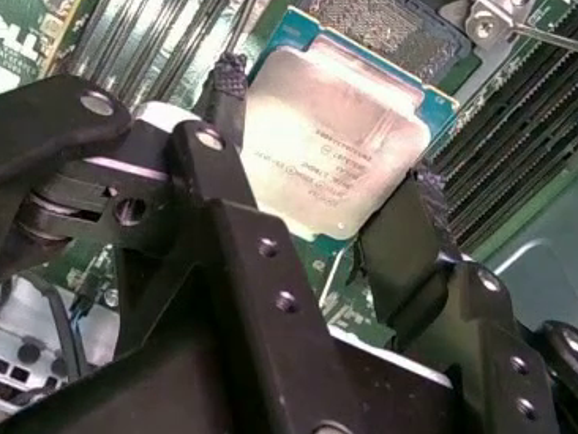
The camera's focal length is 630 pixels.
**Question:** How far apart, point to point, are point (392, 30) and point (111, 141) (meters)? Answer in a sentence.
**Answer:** Taking depth into account, point (392, 30) and point (111, 141) are 0.115 meters apart.

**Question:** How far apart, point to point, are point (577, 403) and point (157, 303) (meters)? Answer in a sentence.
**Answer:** Taking depth into account, point (577, 403) and point (157, 303) are 0.071 meters apart.

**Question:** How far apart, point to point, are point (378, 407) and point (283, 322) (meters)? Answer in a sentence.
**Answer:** Taking depth into account, point (378, 407) and point (283, 322) are 0.019 meters apart.

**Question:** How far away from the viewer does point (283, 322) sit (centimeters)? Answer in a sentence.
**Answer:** Measured from the camera, point (283, 322) is 7.5 centimeters away.

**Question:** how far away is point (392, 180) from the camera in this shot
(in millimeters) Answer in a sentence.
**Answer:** The distance between the lens and point (392, 180) is 149 millimeters.

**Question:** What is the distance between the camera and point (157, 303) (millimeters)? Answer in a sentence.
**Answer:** Measured from the camera, point (157, 303) is 95 millimeters away.

